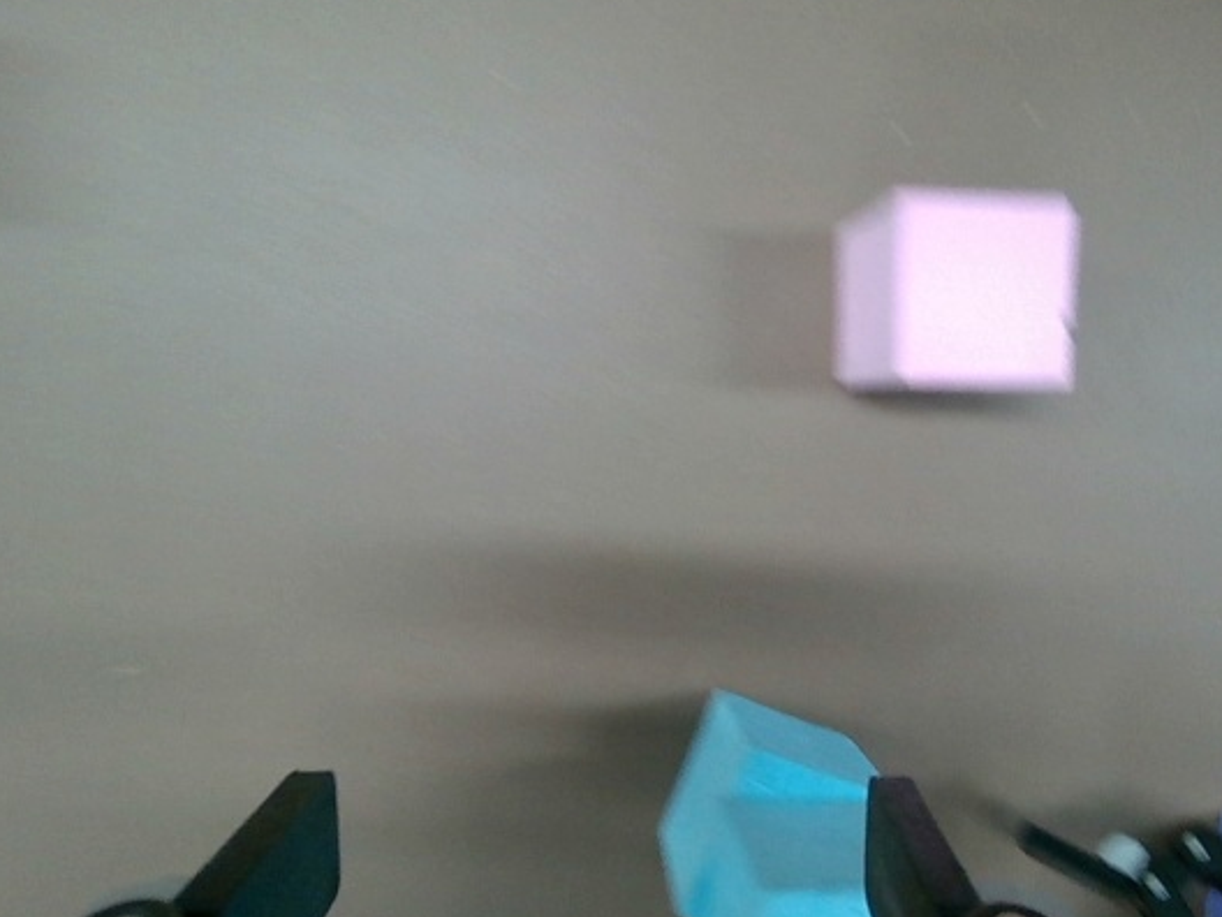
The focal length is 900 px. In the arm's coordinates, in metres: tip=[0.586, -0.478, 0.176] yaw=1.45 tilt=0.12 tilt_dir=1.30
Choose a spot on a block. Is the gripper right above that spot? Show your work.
Block: at (957, 279)
Going straight down, the gripper lands at: (580, 568)
Offset right in the image ≈ 0.124 m
Offset up in the image ≈ 0.104 m
Image right, in the arm's axes = (cos(yaw), sin(yaw)) = (cos(1.45), sin(1.45)) = (0.121, 0.993)
Image up, in the arm's axes = (-sin(yaw), cos(yaw)) = (-0.993, 0.121)
Move = offset right × image right + offset up × image up = 0.124 × (0.121, 0.993) + 0.104 × (-0.993, 0.121) = (-0.088, 0.136) m
New position = tip + move = (0.586, -0.478) + (-0.088, 0.136) = (0.498, -0.342) m
Length of the move = √((-0.088)² + 0.136²) = 0.162 m
Lined up (within 0.02 m)? 0.162 ≥ 0.02, so no
